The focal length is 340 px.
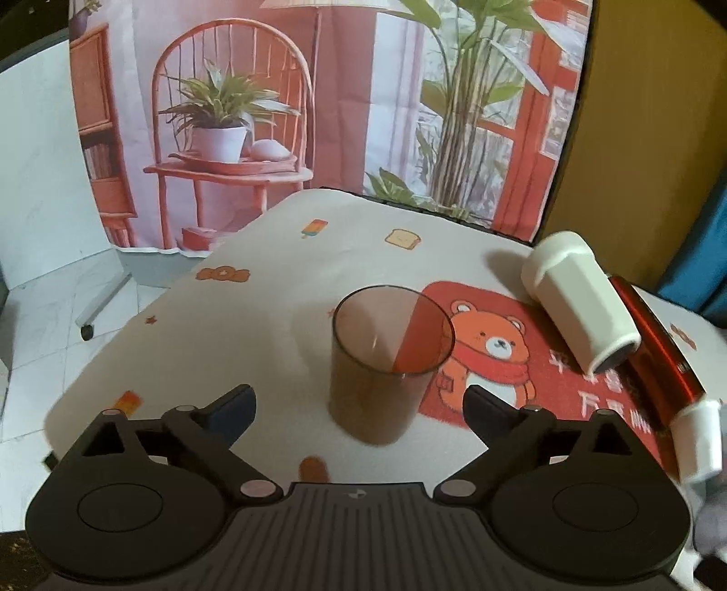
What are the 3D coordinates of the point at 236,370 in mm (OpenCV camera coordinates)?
(-100, 49, 259)

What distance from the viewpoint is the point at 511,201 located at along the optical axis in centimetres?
61.7

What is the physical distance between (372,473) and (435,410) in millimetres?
71

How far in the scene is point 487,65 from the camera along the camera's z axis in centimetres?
45.2

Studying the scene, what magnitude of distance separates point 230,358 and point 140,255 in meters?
0.89

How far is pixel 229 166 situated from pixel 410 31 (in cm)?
47.6

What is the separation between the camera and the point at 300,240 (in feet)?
1.34

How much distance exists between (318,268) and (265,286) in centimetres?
6.3

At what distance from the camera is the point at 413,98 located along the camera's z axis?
20.84 inches

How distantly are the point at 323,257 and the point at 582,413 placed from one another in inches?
12.52

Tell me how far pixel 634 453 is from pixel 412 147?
2.094 feet

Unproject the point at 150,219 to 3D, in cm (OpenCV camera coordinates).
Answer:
(-58.8, -25.1, 79.4)

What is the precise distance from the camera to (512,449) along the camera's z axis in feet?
0.24

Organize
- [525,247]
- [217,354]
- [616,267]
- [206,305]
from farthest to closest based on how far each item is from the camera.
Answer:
[616,267]
[525,247]
[206,305]
[217,354]

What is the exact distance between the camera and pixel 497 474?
2.49 inches

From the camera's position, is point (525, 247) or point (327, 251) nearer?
point (327, 251)

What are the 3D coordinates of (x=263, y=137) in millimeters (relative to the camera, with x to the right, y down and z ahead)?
(-200, -355, 621)

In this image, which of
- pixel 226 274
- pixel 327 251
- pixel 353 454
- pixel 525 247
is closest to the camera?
pixel 353 454

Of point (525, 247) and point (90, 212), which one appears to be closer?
point (525, 247)

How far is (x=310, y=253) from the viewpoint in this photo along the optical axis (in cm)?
38.7

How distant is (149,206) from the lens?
768 mm

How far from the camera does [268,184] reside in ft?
2.26

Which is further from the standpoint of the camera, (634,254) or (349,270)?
(634,254)
